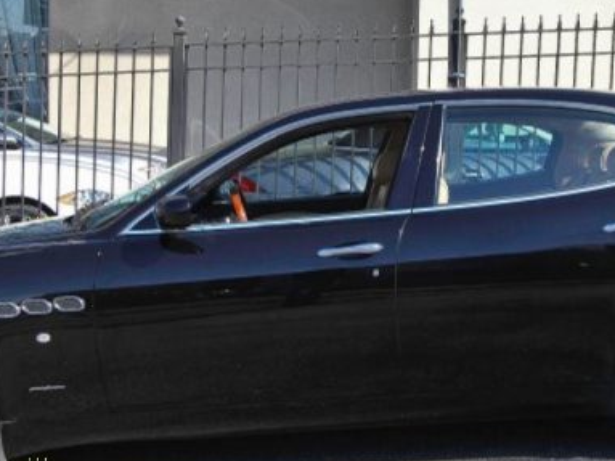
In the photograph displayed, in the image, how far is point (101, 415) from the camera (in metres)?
4.24

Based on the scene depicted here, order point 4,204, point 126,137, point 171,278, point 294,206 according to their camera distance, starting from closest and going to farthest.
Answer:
point 171,278 → point 294,206 → point 4,204 → point 126,137

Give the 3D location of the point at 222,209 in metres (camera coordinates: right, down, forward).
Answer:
(-0.38, -0.10, 4.55)

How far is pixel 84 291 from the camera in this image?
4.17 meters

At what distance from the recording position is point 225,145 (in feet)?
14.8

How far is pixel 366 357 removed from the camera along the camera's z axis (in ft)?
13.8

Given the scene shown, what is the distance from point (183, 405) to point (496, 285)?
138 centimetres

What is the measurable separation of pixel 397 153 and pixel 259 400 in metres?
1.20

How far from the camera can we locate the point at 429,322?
4.22m

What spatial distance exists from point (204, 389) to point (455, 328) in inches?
41.7

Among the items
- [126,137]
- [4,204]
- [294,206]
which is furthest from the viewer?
[126,137]

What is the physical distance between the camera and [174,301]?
13.7 feet

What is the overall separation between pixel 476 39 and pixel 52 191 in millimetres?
5993

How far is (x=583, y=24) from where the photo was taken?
11.7m

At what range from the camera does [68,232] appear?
4446 mm

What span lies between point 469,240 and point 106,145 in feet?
19.3

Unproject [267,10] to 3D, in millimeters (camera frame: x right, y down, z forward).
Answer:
(-568, -3097, 14052)

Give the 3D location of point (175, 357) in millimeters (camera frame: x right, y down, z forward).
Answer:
(-532, 510, 4193)

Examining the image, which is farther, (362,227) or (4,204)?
(4,204)

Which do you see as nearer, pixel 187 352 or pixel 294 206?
pixel 187 352

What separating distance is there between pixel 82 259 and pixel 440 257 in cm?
148

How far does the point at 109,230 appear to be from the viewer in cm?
429

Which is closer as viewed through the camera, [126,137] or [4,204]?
[4,204]
